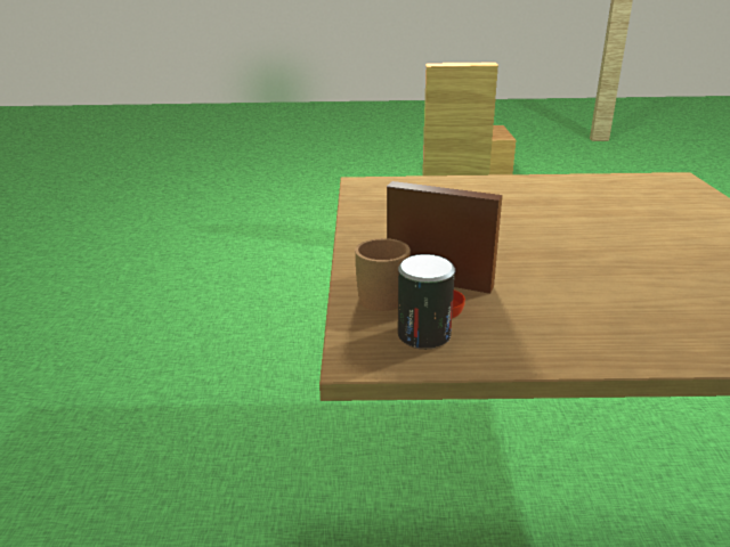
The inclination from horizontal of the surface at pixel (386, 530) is 0°.
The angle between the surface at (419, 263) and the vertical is 90°.
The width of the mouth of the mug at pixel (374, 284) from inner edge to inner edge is 72 millimetres.
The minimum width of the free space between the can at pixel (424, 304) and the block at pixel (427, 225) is 119 millimetres.
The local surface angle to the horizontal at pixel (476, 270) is 90°.
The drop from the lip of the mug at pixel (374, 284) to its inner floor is 83 millimetres.
